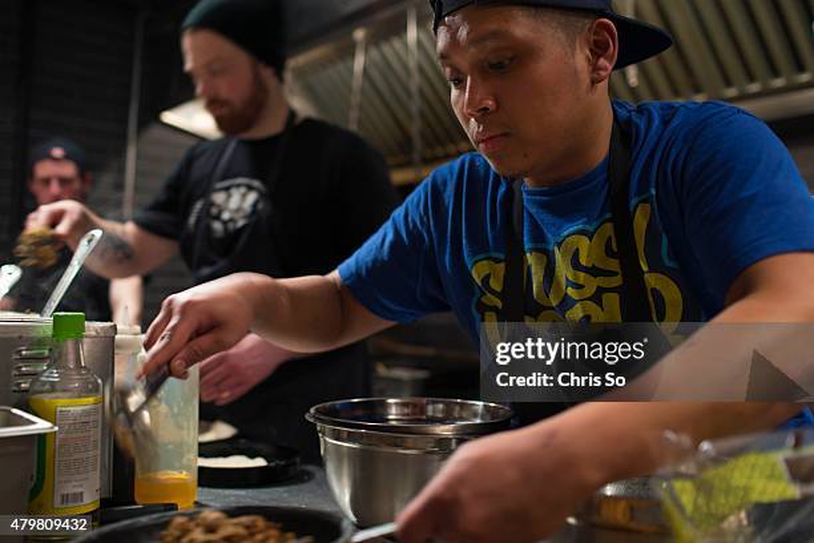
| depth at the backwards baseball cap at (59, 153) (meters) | 3.2 |
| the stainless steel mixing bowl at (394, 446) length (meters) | 0.2 |
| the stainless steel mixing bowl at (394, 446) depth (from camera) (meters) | 1.2 |
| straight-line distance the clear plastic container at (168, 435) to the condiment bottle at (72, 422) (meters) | 0.2 |
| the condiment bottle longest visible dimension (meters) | 0.2 |
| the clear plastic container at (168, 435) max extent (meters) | 0.2 |
